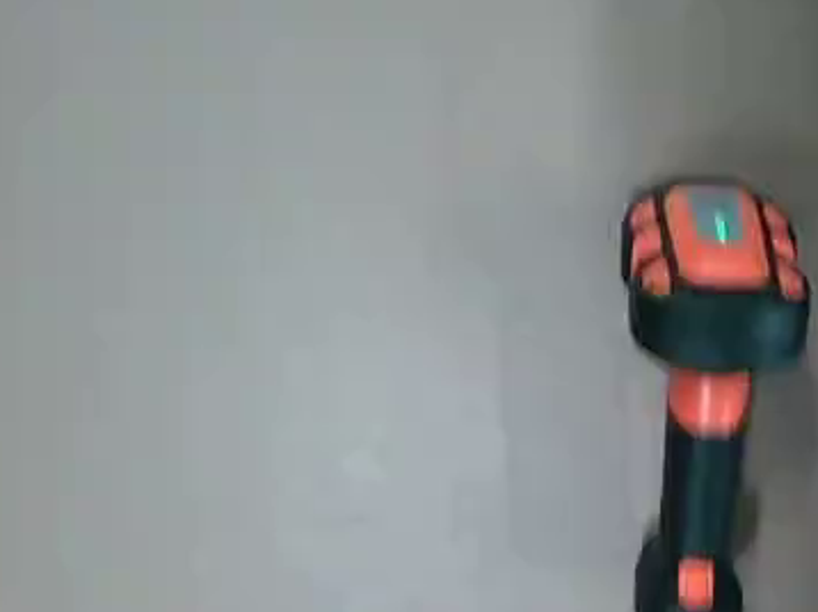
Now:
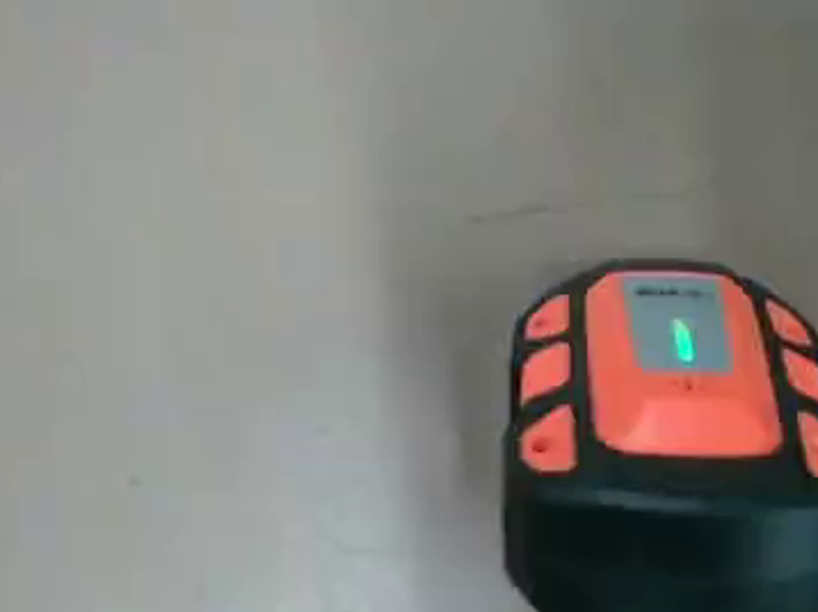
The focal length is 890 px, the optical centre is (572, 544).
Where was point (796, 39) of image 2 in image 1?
[782, 49]
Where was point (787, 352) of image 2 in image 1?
[773, 233]
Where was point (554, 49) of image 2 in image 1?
[645, 54]
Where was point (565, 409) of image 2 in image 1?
[662, 260]
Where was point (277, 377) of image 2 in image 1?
[479, 247]
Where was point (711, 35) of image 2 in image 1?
[734, 46]
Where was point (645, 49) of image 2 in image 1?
[697, 54]
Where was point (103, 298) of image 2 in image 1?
[379, 199]
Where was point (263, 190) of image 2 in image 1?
[475, 136]
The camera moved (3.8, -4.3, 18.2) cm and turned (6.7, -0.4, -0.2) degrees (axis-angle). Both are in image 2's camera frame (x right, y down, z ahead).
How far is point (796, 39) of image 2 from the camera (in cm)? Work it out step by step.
In image 1: (782, 49)
Lens distortion: small
Corrected for the turn = (782, 49) rotated by (-6.7, 0.4, 0.2) degrees = (778, 178)
Parallax in y = 178 - 39 = 139 px
Pixels from centre = 178 - 544 = -366 px
Depth = (focal length · move down - pixels from centre · move ahead) / parallax = (890 · (-4.3) - (-366) · 18.2) / 139 = (-3827 - (-6661.2)) / 139 = 2834.2 / 139 = 20.4 cm
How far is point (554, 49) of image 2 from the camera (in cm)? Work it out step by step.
In image 1: (645, 54)
Lens distortion: small
Corrected for the turn = (645, 54) rotated by (-6.7, 0.4, 0.2) degrees = (649, 182)
Parallax in y = 182 - 49 = 133 px
Pixels from centre = 182 - 544 = -362 px
Depth = (focal length · move down - pixels from centre · move ahead) / parallax = (890 · (-4.3) - (-362) · 18.2) / 133 = (-3827 - (-6588.4)) / 133 = 2761.4 / 133 = 20.8 cm
